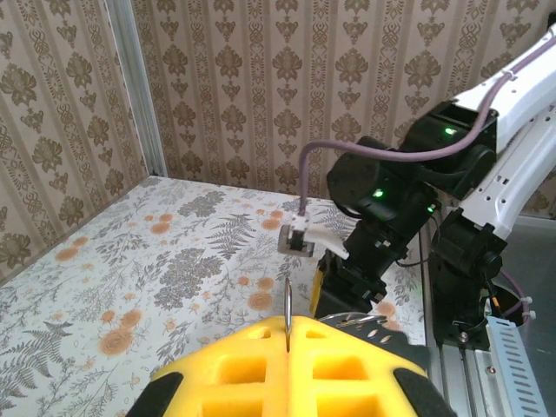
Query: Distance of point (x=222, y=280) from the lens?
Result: Approximately 59.4 cm
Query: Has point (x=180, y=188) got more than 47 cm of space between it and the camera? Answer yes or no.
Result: Yes
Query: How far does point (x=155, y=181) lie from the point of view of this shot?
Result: Approximately 91.5 cm
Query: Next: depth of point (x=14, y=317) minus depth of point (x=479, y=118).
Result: Approximately 20.5 cm
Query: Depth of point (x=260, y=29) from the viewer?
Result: Approximately 72.1 cm
